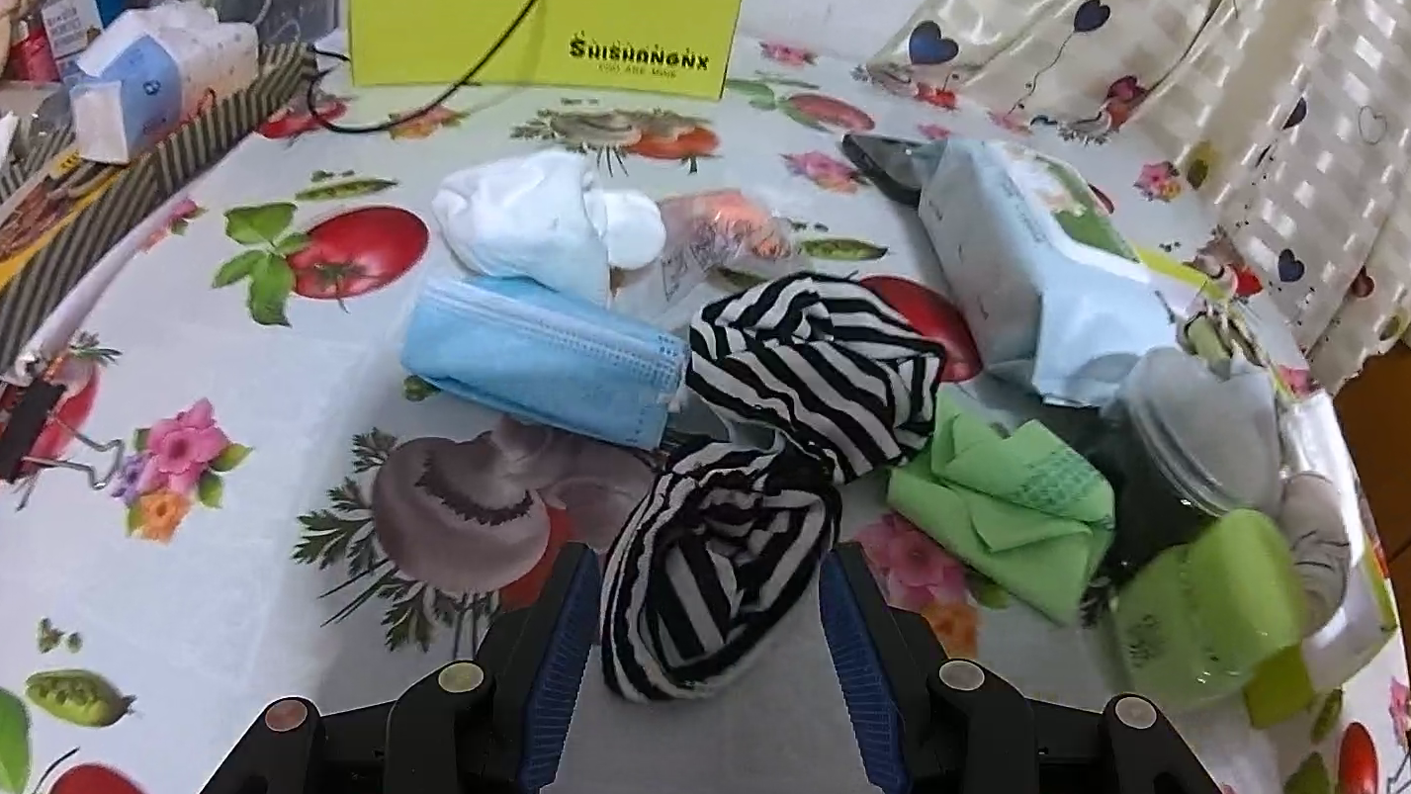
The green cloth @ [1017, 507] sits 18 centimetres from the camera.
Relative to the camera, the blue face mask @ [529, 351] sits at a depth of 17 centimetres.
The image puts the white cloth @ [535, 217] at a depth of 18 centimetres.
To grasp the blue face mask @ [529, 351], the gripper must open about 4 centimetres.
